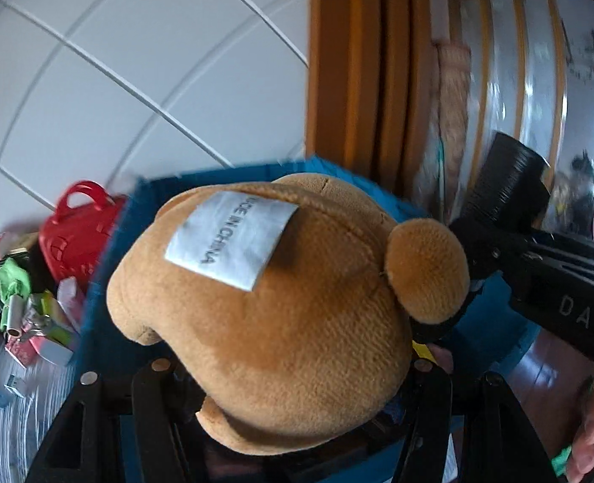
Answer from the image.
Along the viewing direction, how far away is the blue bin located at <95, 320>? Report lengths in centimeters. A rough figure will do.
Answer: 15
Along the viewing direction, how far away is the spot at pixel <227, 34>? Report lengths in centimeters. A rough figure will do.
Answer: 55
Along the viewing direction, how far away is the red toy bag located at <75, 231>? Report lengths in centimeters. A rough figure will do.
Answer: 46
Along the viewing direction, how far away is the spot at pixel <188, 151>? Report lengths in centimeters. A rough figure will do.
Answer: 68
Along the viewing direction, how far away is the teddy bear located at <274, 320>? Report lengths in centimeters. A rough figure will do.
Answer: 6
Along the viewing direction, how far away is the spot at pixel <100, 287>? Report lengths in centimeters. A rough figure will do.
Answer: 18
